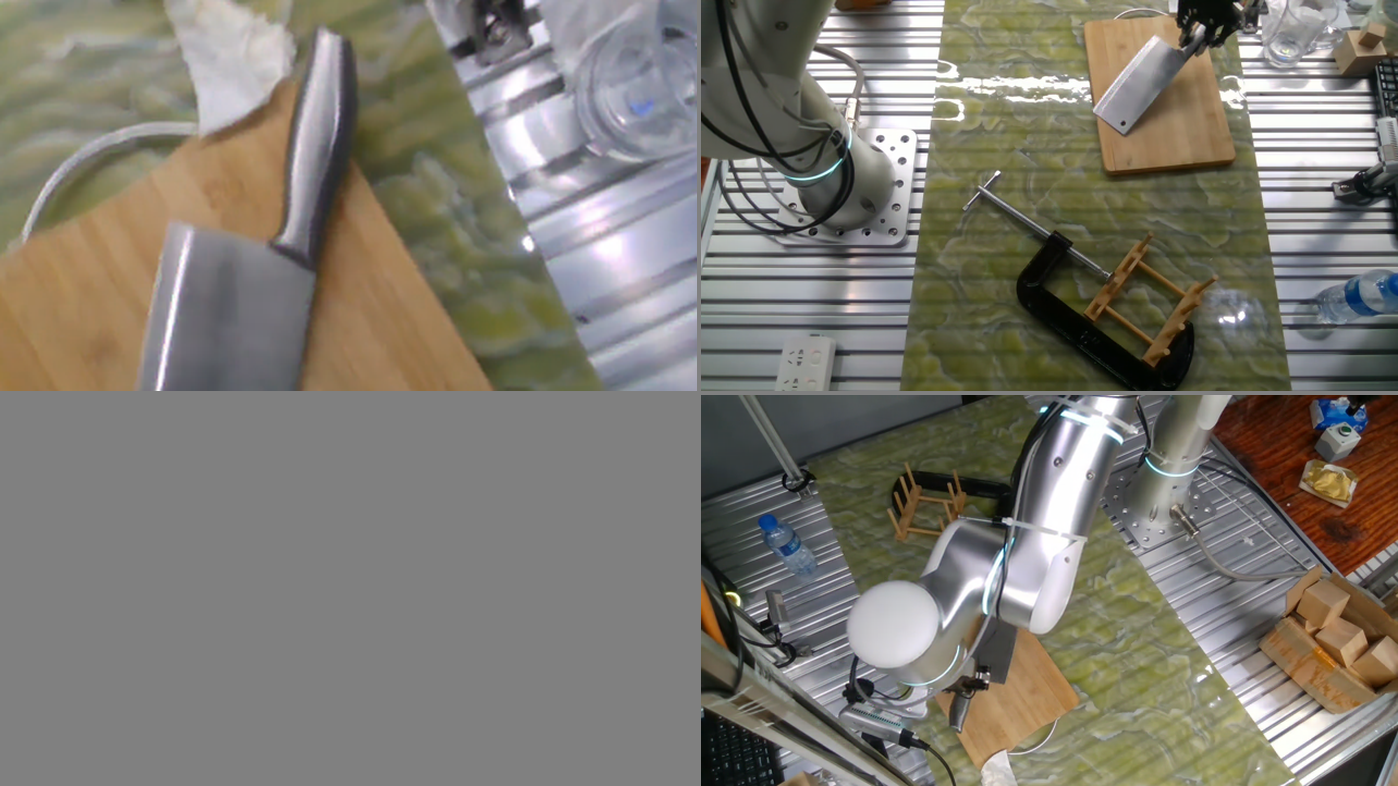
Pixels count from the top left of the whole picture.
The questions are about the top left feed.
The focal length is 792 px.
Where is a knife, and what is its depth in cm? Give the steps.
Pixel: (228, 355)
Endpoints: (162, 258), (315, 291)
Apparent size = sqrt((315 - 162)**2 + (291 - 258)**2) = 157 px
True size ~ 8.2 cm
Distance = focal length * true size / apparent size = 792 * 8.2 / 157 = 41.4 cm
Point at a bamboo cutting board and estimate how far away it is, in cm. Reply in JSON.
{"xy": [396, 372], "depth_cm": 41.9}
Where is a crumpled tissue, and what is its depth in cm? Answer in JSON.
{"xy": [211, 30], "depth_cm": 42.2}
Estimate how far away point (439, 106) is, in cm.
43.5
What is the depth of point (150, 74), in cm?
44.0
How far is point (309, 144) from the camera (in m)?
0.400
